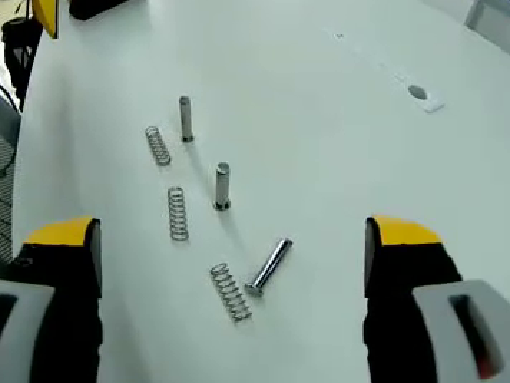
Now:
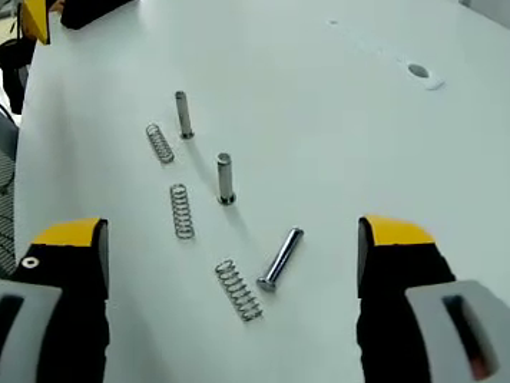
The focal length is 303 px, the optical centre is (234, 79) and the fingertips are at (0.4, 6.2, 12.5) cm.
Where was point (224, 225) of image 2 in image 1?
[218, 230]
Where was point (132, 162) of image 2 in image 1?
[131, 161]
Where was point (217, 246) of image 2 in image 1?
[210, 249]
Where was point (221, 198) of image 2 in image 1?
[216, 204]
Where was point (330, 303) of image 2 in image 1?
[314, 309]
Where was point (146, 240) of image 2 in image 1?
[142, 239]
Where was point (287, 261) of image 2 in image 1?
[275, 269]
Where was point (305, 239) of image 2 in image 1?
[293, 249]
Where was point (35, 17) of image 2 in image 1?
[44, 9]
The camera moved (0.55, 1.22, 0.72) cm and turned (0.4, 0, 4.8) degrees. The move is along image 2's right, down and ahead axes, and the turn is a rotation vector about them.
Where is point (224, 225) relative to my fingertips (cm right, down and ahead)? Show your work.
Same point in image 1: (218, 230)
Lens distortion: too large to triangulate
Depth by eye ≈ 24.1 cm
Right of the camera ≈ -0.9 cm
Down from the camera ≈ 12.7 cm
Offset = (right, down, depth) - fingertips = (-0.9, 12.7, 24.1) - (0.4, 6.2, 12.5) = (-1.3, 6.5, 11.6) cm
Between the fingers? no
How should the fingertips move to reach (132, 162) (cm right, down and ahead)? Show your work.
Same point in image 1: (131, 161)
Lens distortion: small
With the camera's turn undone = (131, 161) rotated by (-0.4, 0, -4.8) degrees = (138, 172)
Disparity in y = 172 - 162 = 10 px
Pixels from centre = 172 - 79 = 93 px
Depth = (focal length * move down - pixels from centre * move ahead) / disparity = (303 * 1.22 - 93 * 0.72) / 10 = (369.66 - 66.96) / 10 = 302.7 / 10 = 30.3 cm
Right of the camera ≈ -10.9 cm
Down from the camera ≈ 8.9 cm
Offset = (right, down, depth) - fingertips = (-10.9, 8.9, 30.3) - (0.4, 6.2, 12.5) = (-11.3, 2.7, 17.8) cm
Between the fingers? no
